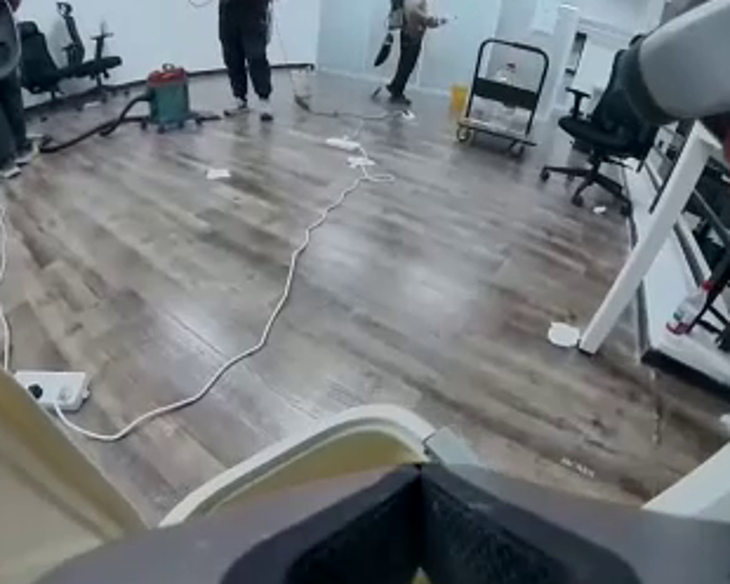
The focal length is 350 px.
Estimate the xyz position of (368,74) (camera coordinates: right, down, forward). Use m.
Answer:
(-0.007, -3.576, 5.298)

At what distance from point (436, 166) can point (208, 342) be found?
1.79 m

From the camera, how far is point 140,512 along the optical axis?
569 millimetres

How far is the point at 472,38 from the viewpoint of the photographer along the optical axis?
4.33 meters

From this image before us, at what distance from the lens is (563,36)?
12.204 ft

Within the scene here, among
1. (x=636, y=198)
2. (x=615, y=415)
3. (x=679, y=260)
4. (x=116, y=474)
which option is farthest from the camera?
(x=636, y=198)

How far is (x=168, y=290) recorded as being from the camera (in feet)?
3.45

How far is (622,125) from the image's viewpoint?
1.87 metres

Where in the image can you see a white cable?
[274, 316]

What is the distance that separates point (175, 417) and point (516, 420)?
0.80 m

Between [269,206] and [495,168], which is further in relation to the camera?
[495,168]

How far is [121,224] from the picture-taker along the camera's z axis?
132.9 centimetres

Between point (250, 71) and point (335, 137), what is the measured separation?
2.881 feet

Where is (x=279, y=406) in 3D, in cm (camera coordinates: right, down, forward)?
(-19.9, 26.0, 78.8)

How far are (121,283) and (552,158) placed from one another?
3.17 m

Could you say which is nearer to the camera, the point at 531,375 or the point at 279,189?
the point at 531,375

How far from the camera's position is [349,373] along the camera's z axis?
87.5cm

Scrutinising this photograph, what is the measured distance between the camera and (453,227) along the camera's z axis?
1.53 metres
